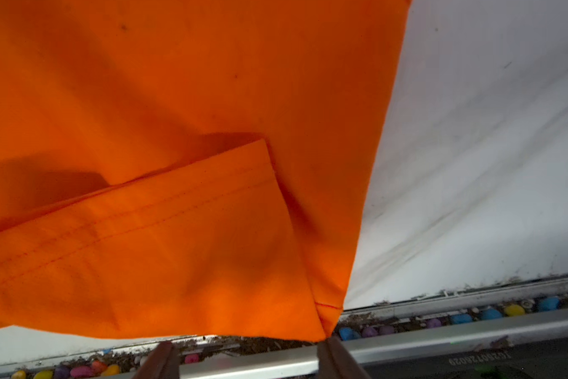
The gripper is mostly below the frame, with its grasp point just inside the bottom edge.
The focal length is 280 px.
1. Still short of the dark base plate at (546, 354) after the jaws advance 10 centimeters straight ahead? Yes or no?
No
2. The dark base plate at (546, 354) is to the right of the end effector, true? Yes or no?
Yes
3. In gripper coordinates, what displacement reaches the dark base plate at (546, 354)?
17.1 centimeters to the right, 6.1 centimeters down, 4.6 centimeters forward
